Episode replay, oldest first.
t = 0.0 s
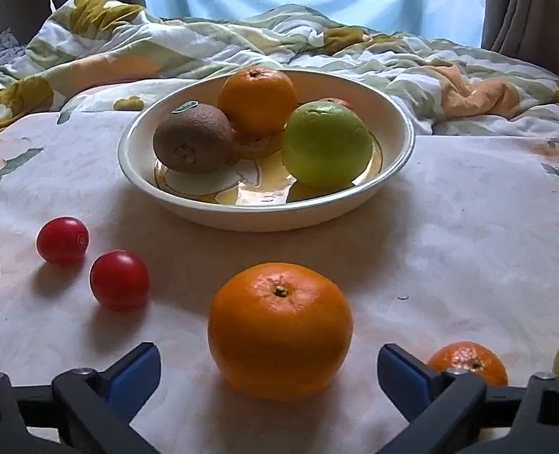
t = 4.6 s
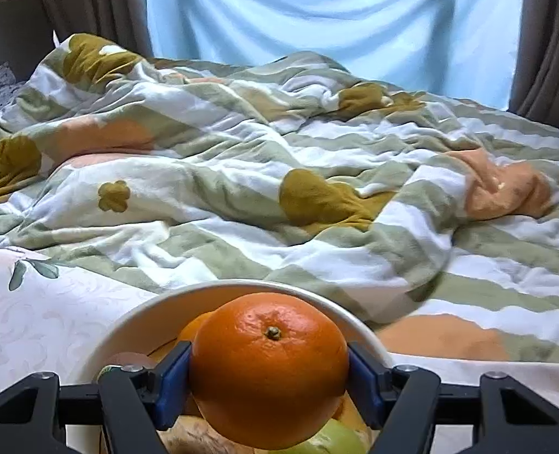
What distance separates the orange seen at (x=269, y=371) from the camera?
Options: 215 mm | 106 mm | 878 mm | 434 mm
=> 106 mm
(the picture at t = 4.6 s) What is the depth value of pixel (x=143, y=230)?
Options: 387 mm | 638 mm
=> 638 mm
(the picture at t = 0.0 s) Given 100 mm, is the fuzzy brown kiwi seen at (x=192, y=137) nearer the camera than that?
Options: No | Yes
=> No
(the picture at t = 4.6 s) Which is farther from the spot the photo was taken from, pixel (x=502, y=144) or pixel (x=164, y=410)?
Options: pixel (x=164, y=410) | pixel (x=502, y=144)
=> pixel (x=502, y=144)
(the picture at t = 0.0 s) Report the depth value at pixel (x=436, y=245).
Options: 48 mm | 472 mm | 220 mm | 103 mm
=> 220 mm
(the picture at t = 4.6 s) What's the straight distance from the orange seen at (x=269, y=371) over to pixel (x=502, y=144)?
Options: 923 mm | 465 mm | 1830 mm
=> 923 mm
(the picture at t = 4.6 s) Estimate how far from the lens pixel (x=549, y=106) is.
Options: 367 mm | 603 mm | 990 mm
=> 990 mm
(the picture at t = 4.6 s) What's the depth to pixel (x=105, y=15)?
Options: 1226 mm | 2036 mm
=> 1226 mm
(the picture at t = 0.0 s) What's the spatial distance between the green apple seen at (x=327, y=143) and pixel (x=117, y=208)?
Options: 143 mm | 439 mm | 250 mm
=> 143 mm
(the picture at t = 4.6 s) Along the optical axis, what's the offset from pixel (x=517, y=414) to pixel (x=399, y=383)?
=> 21 mm
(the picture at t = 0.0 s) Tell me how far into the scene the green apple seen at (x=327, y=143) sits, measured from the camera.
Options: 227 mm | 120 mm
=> 227 mm
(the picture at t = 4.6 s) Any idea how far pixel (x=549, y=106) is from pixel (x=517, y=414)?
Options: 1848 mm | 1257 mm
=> 1257 mm
